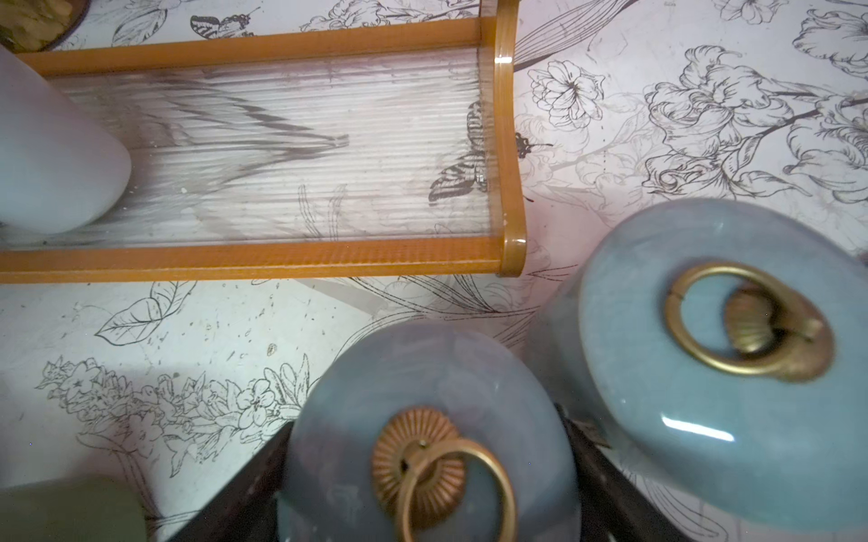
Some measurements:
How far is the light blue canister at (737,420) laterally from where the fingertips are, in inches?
right by 2.7

